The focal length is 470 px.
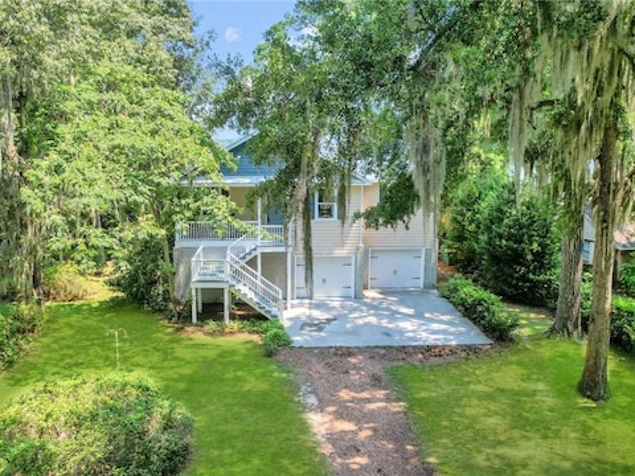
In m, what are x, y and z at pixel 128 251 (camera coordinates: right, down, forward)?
(-5.41, 0.40, 13.12)

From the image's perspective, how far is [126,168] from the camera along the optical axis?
11959mm

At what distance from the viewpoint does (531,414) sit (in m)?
8.70

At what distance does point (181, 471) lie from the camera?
6.74m

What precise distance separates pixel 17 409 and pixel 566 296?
1223 cm

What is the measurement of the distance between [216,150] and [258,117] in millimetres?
2995

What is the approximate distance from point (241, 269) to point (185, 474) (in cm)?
781

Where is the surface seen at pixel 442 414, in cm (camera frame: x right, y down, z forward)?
(229, 325, 866)

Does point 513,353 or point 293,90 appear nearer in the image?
point 293,90

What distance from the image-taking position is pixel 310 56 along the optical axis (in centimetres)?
842

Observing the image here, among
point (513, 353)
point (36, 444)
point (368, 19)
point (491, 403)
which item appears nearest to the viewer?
point (36, 444)

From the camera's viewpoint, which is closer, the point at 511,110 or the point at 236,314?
the point at 511,110

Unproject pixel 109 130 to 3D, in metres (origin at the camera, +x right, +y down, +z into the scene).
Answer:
(-5.58, -2.89, 12.23)

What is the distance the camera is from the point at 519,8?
281 inches

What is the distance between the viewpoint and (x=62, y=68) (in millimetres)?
11971

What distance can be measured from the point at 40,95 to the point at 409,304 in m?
12.8

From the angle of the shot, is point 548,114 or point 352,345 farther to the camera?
point 352,345

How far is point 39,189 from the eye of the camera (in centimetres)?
1149

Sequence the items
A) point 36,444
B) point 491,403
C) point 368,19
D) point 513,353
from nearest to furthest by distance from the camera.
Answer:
1. point 36,444
2. point 368,19
3. point 491,403
4. point 513,353

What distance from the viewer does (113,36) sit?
1642cm

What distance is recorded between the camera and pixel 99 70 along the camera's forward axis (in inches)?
475

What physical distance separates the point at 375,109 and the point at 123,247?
865 centimetres

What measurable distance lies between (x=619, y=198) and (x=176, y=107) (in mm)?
11005
